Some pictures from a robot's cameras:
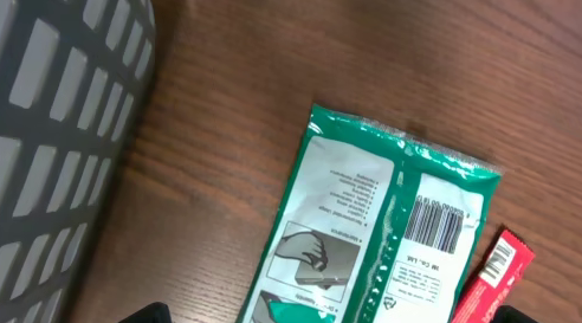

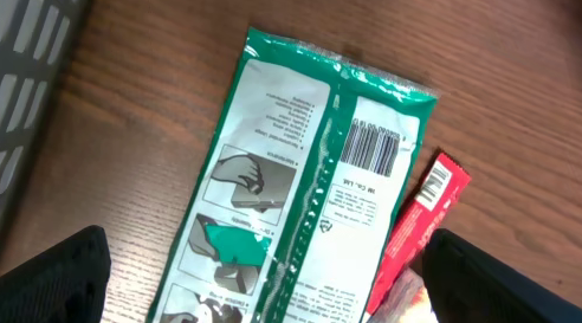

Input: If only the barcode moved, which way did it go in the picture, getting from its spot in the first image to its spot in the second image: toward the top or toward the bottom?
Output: toward the top
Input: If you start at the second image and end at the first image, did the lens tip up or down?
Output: up
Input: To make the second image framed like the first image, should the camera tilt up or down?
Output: up
